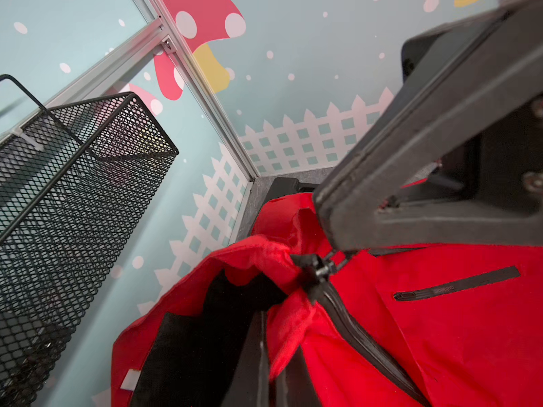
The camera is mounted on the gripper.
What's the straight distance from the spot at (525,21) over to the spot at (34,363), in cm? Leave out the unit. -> 29.1
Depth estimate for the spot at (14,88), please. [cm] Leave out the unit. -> 28.7
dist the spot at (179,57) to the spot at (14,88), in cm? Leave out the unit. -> 30.6
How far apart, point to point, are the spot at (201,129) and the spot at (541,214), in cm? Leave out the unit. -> 61.8
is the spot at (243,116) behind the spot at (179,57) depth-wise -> Yep.
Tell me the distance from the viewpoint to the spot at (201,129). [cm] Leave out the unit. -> 59.4
